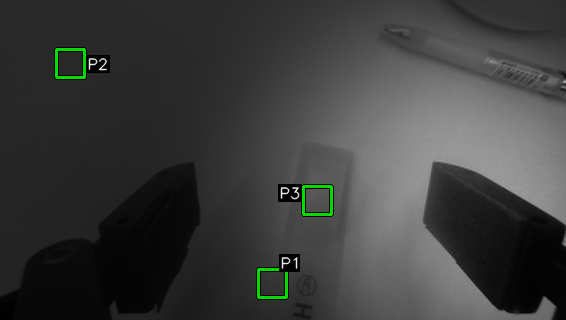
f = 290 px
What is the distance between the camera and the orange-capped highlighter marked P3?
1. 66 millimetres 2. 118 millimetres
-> 2. 118 millimetres
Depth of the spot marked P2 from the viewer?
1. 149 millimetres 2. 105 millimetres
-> 1. 149 millimetres
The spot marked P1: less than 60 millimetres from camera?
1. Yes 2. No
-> 2. No
